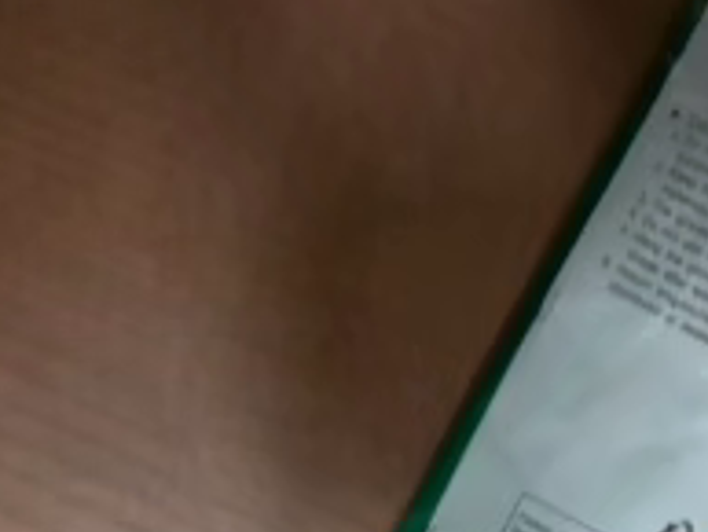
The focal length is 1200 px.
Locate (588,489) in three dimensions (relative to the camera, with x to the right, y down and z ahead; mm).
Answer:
(45, 43, 222)

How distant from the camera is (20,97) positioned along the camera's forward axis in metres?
0.25

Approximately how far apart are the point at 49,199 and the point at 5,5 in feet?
0.13

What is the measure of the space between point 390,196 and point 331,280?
0.068 feet

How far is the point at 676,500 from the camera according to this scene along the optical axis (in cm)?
22.1

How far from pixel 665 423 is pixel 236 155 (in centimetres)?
10.0

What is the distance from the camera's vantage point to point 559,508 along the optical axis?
22.2 centimetres

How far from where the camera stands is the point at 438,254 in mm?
241

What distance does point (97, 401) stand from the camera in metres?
0.24

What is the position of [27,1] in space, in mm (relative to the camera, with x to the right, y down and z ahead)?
(-65, -52, 251)

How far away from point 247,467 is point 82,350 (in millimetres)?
40

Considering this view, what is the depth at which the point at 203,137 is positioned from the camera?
0.808 feet

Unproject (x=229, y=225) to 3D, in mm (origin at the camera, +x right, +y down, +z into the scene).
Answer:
(-25, -7, 243)

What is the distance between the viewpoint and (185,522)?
0.23m

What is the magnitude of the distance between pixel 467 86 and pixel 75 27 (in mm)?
80

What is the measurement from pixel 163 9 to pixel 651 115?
0.10m

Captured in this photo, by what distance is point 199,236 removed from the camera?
24.3 cm

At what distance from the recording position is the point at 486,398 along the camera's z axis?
23.0 cm
